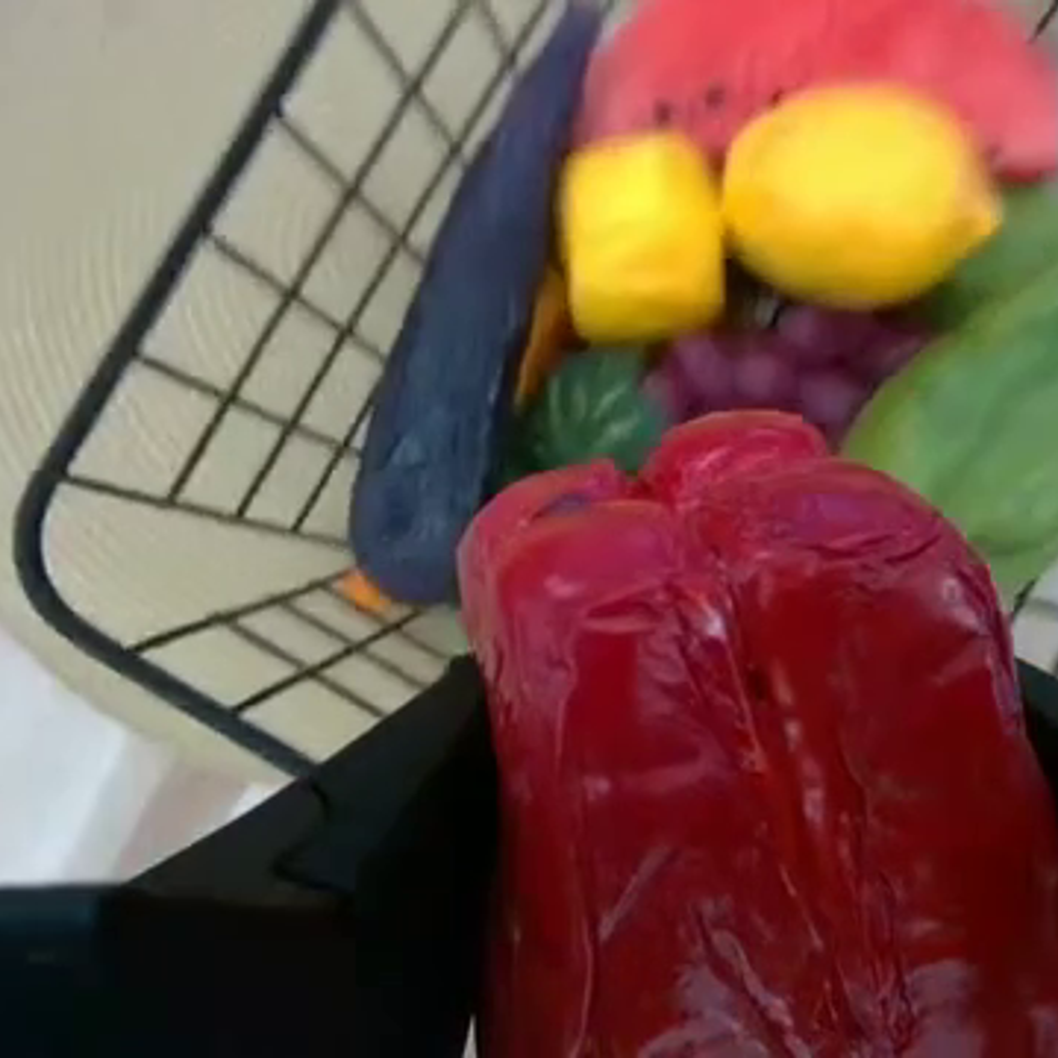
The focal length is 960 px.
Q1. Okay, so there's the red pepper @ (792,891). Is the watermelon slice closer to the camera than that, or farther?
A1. farther

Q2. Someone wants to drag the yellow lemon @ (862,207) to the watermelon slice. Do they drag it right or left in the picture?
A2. left

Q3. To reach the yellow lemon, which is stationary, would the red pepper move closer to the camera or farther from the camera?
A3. farther

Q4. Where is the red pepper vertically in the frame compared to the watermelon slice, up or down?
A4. down

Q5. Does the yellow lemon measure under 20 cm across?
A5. Yes

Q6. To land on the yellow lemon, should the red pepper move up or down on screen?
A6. up

